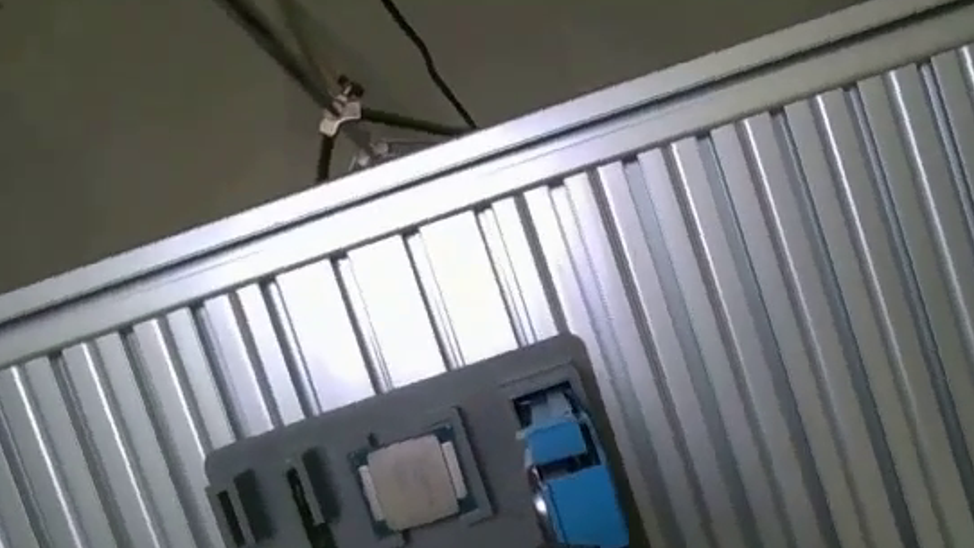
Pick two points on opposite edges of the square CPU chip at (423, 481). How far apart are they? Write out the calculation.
Actual size ≈ 5.2 cm
Edges: (364, 499), (464, 469)
Size in pixels = √((464 − 364)² + (499 − 469)²) = 104 px
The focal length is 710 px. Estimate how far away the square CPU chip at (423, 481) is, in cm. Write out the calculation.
Depth = focal length × actual size ÷ size in pixels = 710 × 5.2 ÷ 104 = 35.5 cm
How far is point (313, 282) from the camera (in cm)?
36.8
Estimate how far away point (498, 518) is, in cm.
36.5
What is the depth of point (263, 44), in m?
1.139
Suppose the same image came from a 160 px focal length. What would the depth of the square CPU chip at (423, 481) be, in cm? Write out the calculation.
Depth = focal length × actual size ÷ size in pixels = 160 × 5.2 ÷ 104 = 8.0 cm
